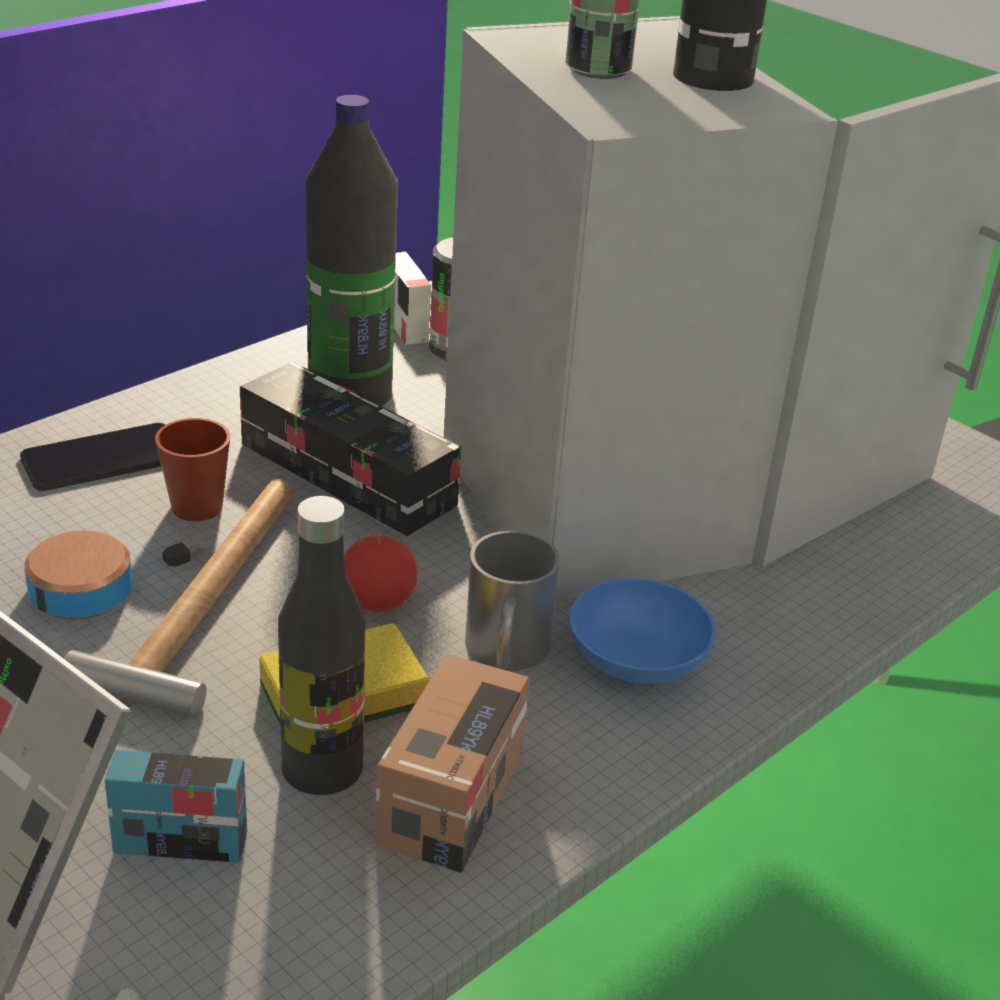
Query: Judge whether the bottle @ (321, 659) lies more than 2 metres away from the camera. Reply YES or NO.
Result: NO
Query: Estimate the depth separation of the phone @ (92, 457) relative to point (64, 721). (in metres)
Result: 0.50 metres
Query: Who's closer to the camera, the bowl @ (642, 630) or point (762, 882)?
Result: the bowl @ (642, 630)
Query: Is the cup @ (191, 472) more than 3 metres from where the picture was taken? Reply YES or NO.
Result: NO
Query: Could you estimate how far point (897, 451) is from the camera (metres)?
Result: 1.42 metres
